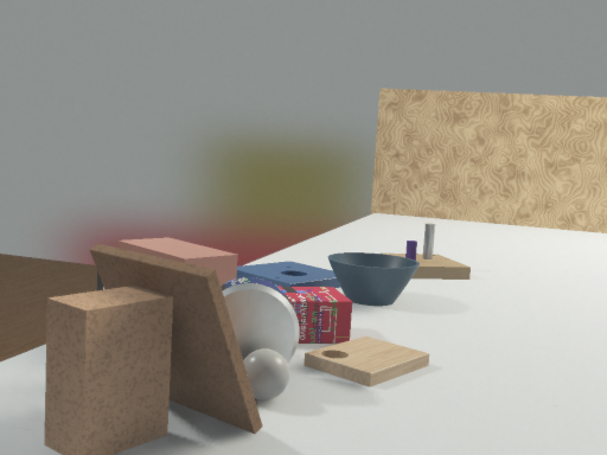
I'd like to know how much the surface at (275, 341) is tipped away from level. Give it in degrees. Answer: 90
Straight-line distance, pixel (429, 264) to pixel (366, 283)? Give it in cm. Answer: 27.7
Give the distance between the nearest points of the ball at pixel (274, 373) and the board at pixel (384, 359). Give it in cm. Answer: 7.1
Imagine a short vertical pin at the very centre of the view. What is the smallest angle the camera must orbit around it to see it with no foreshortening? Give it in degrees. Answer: 7
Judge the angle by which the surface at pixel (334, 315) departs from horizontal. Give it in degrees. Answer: 90
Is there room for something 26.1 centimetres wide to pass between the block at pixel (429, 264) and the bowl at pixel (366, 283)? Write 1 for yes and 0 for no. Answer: 0
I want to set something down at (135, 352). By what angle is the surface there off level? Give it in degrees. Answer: 90
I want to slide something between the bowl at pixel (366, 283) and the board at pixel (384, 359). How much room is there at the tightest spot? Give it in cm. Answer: 17.4
